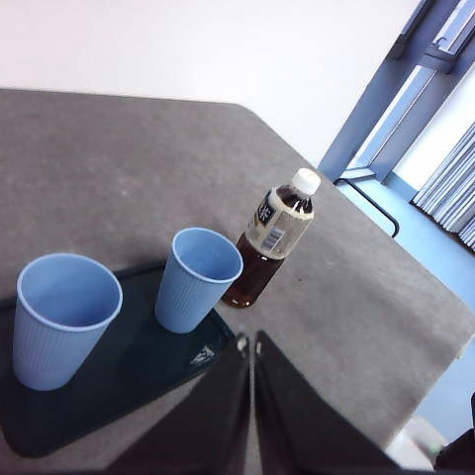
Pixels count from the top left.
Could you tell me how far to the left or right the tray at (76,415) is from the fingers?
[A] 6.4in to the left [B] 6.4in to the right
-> [A]
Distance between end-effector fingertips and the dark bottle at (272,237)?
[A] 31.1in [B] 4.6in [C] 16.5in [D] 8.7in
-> [C]
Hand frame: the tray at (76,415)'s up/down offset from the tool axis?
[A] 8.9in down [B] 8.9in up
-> [A]
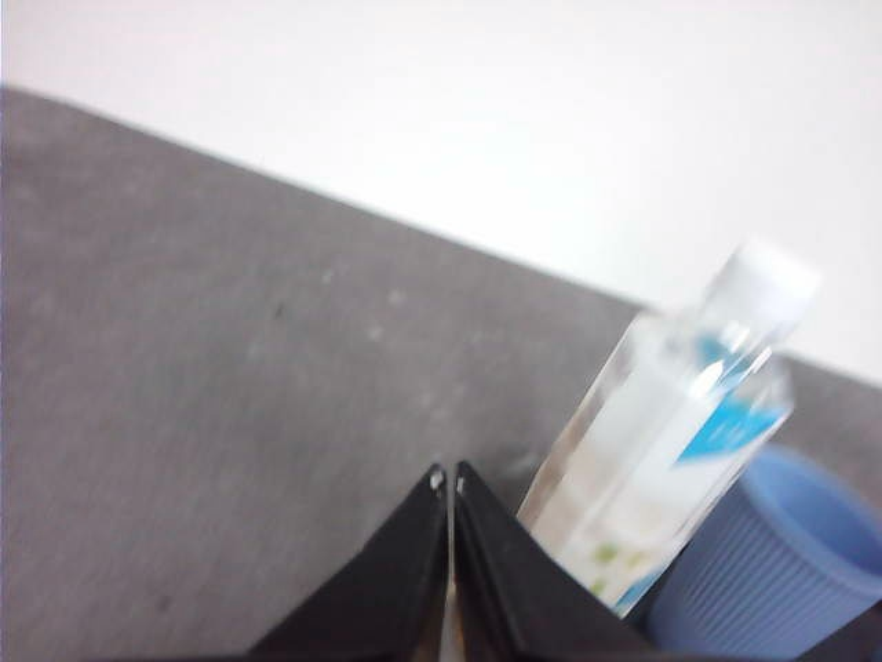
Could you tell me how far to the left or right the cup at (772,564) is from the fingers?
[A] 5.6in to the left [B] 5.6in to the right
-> [B]
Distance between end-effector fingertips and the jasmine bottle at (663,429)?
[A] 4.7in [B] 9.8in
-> [A]
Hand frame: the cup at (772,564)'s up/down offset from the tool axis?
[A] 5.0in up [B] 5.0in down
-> [B]
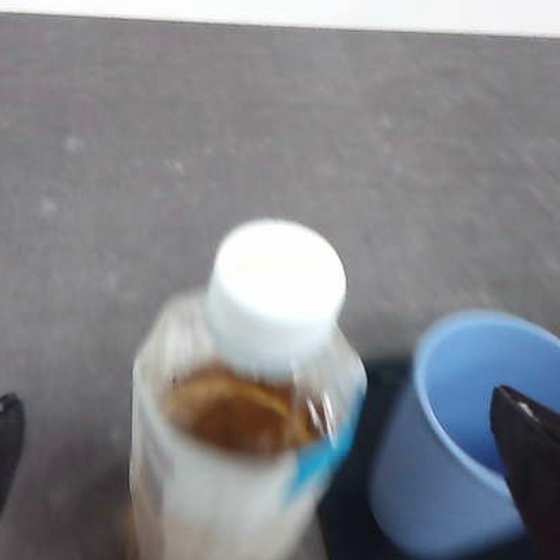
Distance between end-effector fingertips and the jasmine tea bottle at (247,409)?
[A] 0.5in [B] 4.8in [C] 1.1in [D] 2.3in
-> [C]
